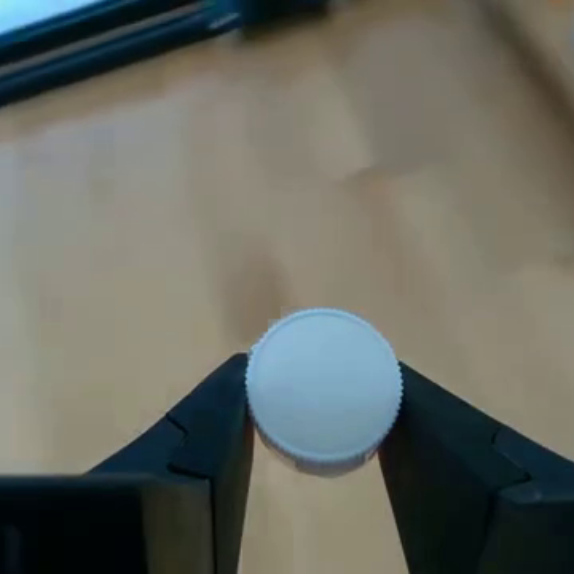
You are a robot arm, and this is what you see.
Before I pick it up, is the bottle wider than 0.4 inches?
Yes
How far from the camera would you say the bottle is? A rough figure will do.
About 3 inches
